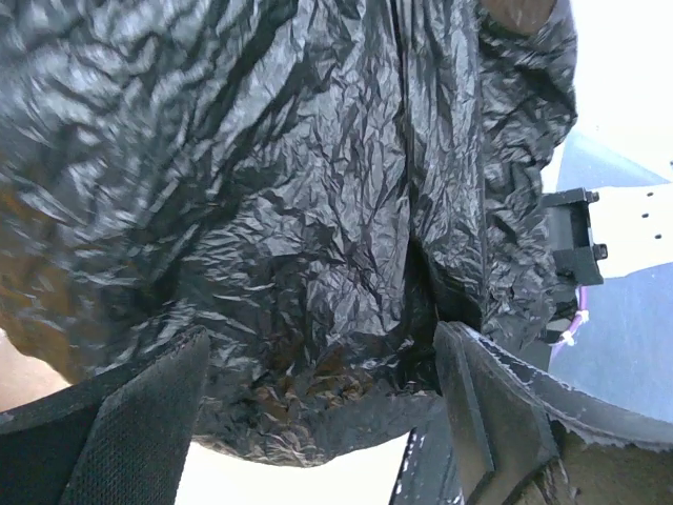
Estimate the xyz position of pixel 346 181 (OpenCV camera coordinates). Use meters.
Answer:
(0.003, -0.022, 0.143)

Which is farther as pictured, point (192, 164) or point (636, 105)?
point (636, 105)

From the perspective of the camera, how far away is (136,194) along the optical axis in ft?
0.439

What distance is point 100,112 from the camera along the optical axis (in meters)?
0.129

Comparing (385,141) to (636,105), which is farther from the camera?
(636,105)

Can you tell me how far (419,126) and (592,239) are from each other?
283mm

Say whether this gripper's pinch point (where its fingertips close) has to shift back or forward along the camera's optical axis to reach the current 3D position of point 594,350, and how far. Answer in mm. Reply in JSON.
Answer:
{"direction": "forward", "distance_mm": 347}

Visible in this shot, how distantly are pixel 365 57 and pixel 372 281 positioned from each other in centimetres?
6.9

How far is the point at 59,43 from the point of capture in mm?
125

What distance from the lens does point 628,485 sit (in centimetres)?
5.0

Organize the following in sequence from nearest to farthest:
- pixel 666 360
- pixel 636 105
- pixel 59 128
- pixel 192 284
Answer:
pixel 59 128 < pixel 192 284 < pixel 666 360 < pixel 636 105

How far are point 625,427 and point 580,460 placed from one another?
12mm

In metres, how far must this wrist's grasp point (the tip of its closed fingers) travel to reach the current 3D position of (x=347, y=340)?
0.007

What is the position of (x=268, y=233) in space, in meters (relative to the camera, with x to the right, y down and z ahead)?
(-0.022, -0.006, 0.146)

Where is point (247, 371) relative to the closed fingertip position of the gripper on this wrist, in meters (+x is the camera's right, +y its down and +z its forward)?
(-0.028, 0.015, 0.006)

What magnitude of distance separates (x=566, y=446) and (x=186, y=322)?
0.394 feet

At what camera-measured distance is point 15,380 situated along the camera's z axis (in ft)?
1.183

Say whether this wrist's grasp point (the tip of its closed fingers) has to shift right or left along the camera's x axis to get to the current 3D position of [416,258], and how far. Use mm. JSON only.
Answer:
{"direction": "right", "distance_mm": 27}

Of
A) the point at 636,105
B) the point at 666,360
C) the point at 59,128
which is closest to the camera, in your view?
the point at 59,128

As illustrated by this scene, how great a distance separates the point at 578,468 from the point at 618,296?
562 millimetres

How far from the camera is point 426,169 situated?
131 millimetres

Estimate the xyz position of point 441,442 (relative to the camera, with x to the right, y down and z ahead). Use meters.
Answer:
(0.100, 0.181, 0.424)

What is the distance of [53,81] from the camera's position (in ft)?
0.412

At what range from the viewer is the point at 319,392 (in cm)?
15.5

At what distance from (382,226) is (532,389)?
7.0cm

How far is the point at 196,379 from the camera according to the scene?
0.432 feet
